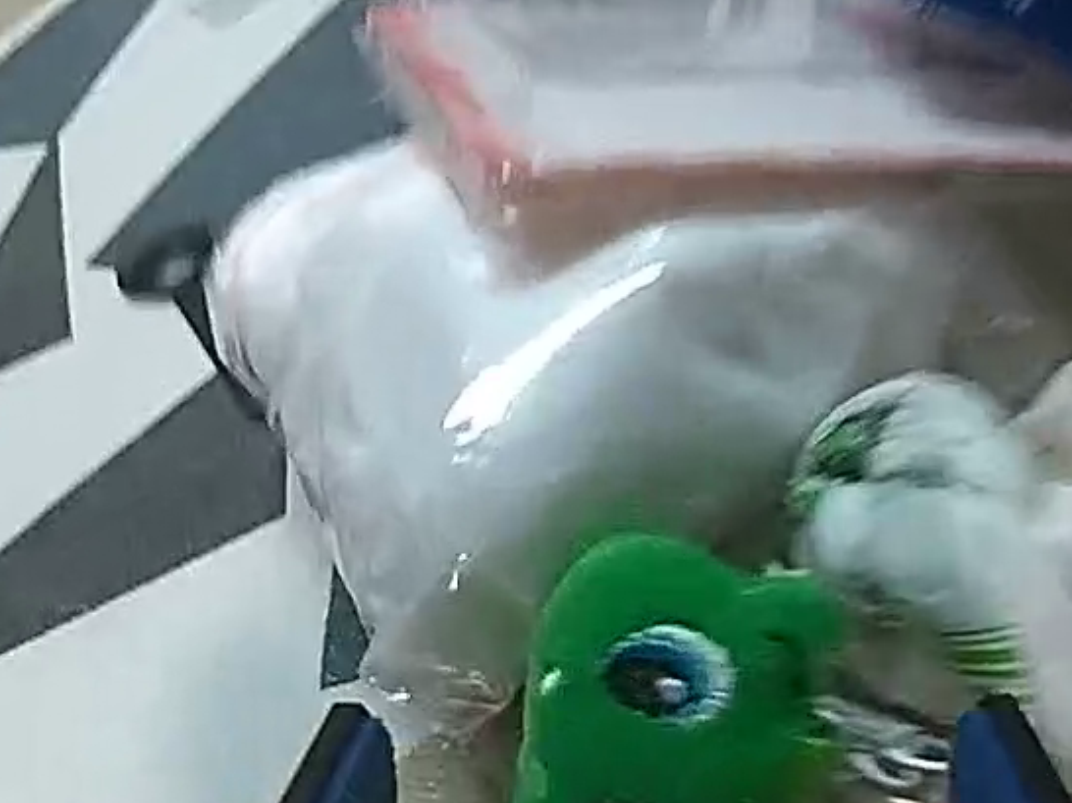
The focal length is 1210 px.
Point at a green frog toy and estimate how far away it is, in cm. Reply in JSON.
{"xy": [676, 745], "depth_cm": 13.7}
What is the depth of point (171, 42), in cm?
41.2
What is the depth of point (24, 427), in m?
0.271
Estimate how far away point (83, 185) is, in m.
0.350
